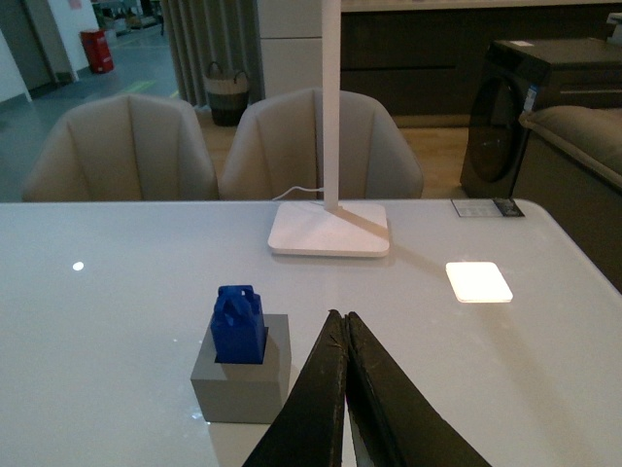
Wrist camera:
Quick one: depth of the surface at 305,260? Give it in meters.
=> 0.688 m
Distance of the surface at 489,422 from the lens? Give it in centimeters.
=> 42.7 cm
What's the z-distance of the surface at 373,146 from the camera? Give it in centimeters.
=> 94.4 cm
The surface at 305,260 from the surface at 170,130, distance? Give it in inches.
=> 21.3 in
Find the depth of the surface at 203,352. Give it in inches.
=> 16.0 in
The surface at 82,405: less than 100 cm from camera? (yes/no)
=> yes
